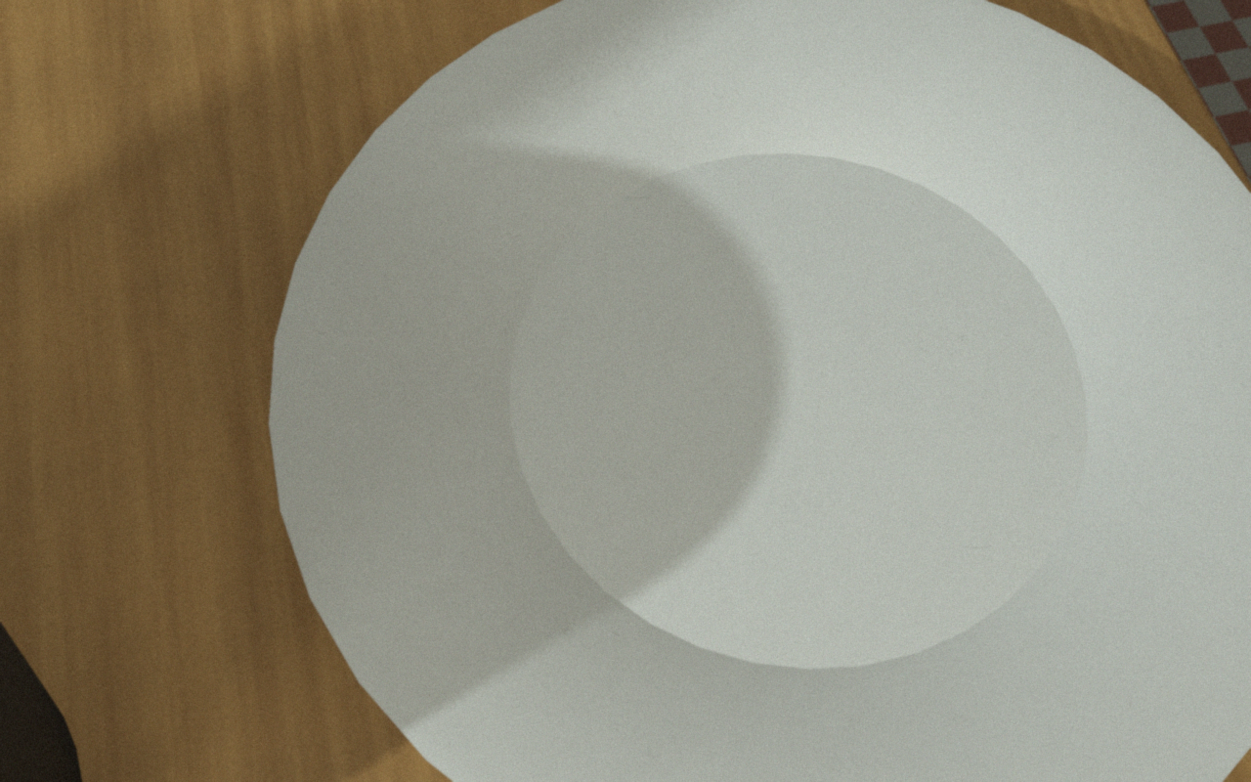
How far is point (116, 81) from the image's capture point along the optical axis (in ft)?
0.851

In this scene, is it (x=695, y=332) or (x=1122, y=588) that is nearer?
(x=1122, y=588)

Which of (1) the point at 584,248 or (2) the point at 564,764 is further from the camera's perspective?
(1) the point at 584,248

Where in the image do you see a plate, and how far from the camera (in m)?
(781, 406), 0.224 m

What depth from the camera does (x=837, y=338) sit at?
0.230 meters

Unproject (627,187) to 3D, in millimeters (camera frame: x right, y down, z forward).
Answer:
(0, -38, 244)

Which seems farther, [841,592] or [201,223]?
[201,223]

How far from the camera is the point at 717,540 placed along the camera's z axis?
0.212 metres

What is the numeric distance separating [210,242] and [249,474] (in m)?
0.048

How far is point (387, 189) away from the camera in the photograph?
0.231 metres

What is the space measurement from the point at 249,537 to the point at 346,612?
1.21 inches

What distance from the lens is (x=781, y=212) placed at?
0.242 meters

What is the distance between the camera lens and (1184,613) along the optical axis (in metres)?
0.200

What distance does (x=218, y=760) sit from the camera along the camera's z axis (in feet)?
0.655

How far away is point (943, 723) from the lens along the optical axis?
0.194 meters

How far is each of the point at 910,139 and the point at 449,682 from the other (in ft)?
0.432

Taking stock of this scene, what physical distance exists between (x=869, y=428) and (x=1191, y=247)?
0.066 meters

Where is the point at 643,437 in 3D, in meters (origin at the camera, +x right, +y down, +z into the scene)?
(0.003, 0.008, 0.221)
